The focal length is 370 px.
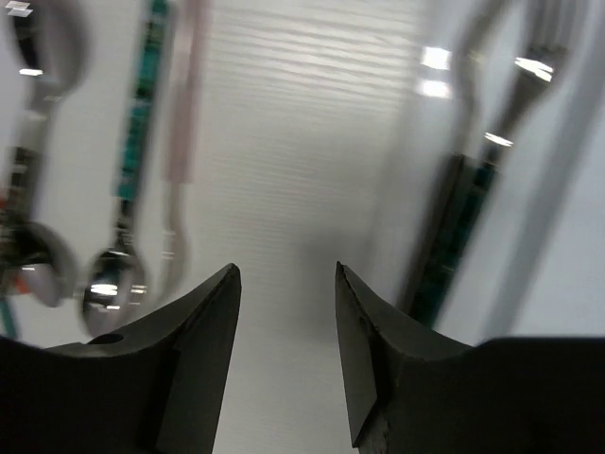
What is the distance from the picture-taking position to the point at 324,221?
22.5 centimetres

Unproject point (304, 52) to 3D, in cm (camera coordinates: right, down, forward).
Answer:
(0.1, -9.7, 19.9)

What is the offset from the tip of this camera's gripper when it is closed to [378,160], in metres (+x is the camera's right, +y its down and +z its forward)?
(0.049, -0.058, 0.061)

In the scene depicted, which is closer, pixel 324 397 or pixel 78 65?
pixel 78 65

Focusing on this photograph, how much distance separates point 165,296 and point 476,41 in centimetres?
24.1

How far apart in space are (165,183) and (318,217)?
98mm

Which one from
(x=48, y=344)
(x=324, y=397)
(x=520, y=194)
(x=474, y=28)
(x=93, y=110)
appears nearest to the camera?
(x=474, y=28)

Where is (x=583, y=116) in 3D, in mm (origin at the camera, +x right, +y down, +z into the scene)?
(143, -59, 186)

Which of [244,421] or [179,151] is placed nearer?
[179,151]

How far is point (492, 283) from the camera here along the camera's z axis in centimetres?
21.7

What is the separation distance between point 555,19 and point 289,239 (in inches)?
6.92

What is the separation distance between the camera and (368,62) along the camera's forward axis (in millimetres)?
196

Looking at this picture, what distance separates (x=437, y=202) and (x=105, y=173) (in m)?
0.20

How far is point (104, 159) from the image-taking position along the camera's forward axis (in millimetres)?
233

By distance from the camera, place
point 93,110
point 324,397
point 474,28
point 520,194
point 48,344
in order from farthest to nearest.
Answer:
point 48,344 > point 324,397 > point 93,110 > point 520,194 > point 474,28

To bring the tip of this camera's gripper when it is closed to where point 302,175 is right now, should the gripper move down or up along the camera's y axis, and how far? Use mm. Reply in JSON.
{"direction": "up", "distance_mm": 50}

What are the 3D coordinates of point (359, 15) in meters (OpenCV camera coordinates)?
(0.029, -0.113, 0.190)

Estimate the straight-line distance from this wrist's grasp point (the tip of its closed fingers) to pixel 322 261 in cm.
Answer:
8.5

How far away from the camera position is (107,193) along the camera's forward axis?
0.787 ft

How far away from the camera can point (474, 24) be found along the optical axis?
0.593 ft

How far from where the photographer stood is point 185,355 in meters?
0.08

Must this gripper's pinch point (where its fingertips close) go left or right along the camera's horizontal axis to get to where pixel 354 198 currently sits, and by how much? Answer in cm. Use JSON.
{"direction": "right", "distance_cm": 3.7}

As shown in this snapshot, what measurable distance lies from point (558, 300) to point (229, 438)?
0.25m

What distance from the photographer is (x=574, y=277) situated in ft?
0.69

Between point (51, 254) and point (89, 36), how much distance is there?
0.462ft

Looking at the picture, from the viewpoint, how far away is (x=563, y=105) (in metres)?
0.19

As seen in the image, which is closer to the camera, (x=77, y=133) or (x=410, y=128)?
(x=410, y=128)
